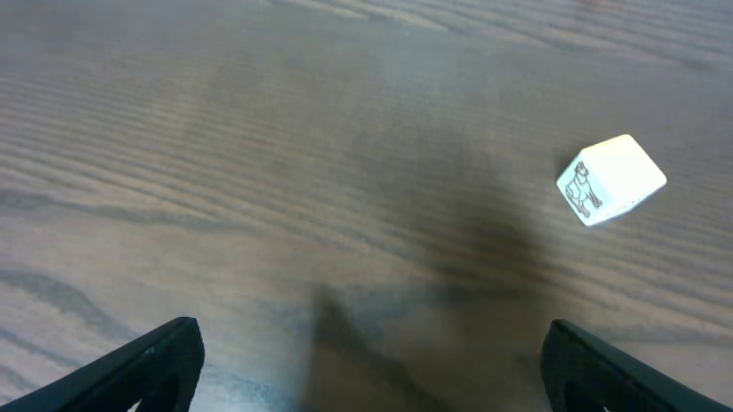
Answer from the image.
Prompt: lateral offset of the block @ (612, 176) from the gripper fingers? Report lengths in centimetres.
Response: 11.4 centimetres right

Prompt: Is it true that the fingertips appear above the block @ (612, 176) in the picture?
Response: no

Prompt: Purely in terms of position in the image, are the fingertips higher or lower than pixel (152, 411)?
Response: higher

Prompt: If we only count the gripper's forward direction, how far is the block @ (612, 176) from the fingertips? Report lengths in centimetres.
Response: 9.2 centimetres

